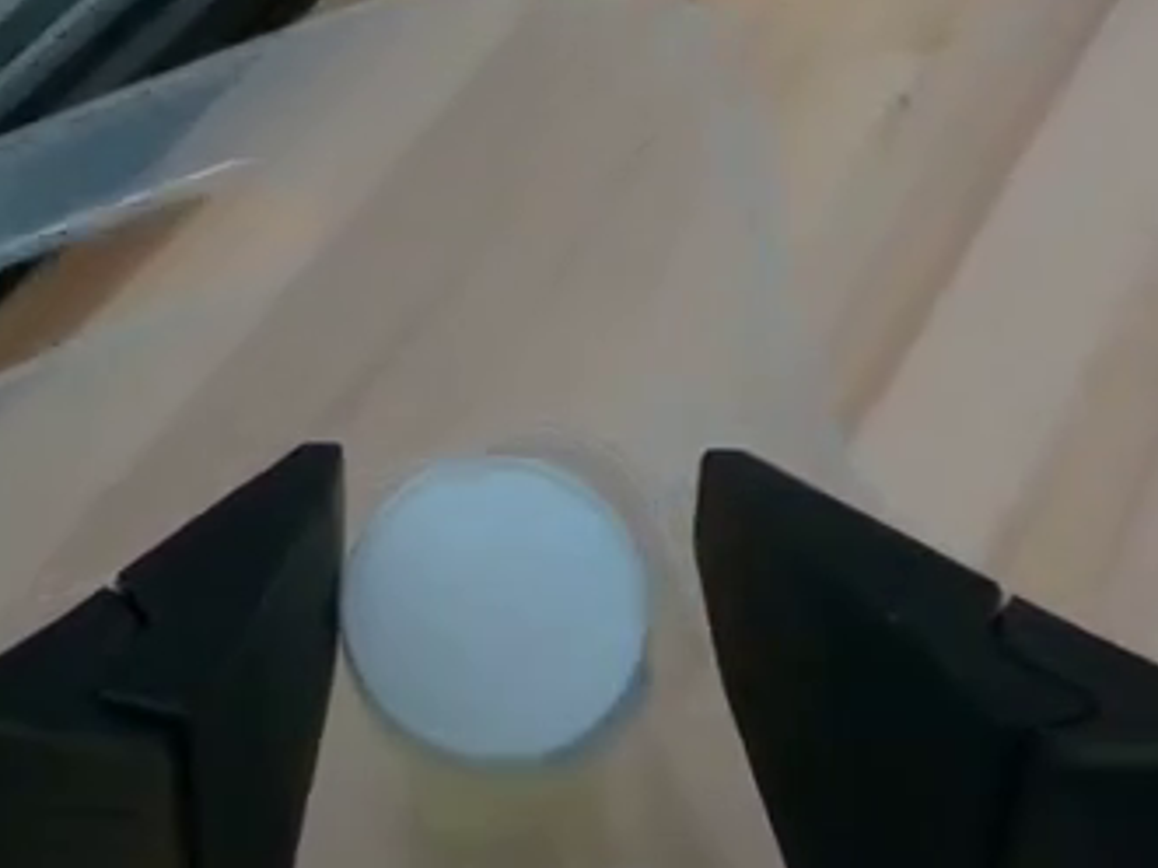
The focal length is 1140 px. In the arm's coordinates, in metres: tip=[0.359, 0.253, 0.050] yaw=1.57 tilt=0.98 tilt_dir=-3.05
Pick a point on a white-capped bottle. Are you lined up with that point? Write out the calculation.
White-capped bottle: pixel (502, 617)
Where the gripper would land, going straight down: (543, 513)
Error right in the image ≈ -0.003 m
Error up in the image ≈ -0.014 m
Image right, in the arm's axes = (cos(yaw), sin(yaw)) = (cos(1.57), sin(1.57)) = (0.001, 1.000)
Image up, in the arm's axes = (-sin(yaw), cos(yaw)) = (-1.000, 0.001)
Move = error right × image right + error up × image up = -0.003 × (0.001, 1.000) + (-0.014) × (-1.000, 0.001) = (0.014, -0.003) m
New position = tip + move = (0.359, 0.253) + (0.014, -0.003) = (0.373, 0.250) m
Distance to move = √(0.014² + (-0.003)²) = 0.014 m
Lined up (within 0.02 m)? 0.014 < 0.02, so yes
